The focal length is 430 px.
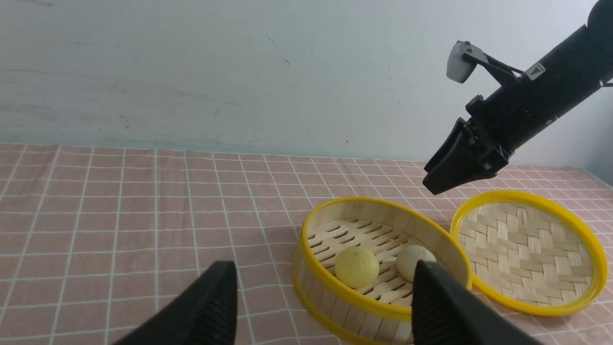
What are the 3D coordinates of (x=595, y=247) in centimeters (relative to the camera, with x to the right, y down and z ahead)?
(43.1, 10.5, 65.4)

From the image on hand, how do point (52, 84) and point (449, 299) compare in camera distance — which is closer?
point (449, 299)

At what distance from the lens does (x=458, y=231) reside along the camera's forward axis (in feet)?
2.25

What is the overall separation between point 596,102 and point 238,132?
0.85 metres

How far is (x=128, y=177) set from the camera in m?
0.65

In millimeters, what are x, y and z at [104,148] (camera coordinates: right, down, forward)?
(-334, -47, 708)

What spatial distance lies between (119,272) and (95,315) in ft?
0.21

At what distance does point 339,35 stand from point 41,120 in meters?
0.50

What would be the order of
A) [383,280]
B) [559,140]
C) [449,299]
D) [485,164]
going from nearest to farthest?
[449,299] < [485,164] < [383,280] < [559,140]

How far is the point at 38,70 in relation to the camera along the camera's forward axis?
2.098ft

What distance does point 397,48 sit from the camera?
0.79 meters

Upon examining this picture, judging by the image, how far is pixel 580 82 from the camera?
1.341ft

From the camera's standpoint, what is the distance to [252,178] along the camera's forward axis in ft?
2.40

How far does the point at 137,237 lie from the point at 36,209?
0.436 ft

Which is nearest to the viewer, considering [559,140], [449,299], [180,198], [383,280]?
[449,299]

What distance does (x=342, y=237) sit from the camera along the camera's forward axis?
0.60 metres

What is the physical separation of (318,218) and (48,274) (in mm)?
324

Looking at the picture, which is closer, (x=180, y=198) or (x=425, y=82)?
(x=180, y=198)

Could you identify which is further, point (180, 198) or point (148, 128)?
point (148, 128)

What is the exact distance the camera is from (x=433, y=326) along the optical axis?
101mm

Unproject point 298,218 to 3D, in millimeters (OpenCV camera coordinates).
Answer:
(-17, 63, 659)

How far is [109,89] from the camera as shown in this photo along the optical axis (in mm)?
684

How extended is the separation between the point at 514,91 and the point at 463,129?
72 millimetres
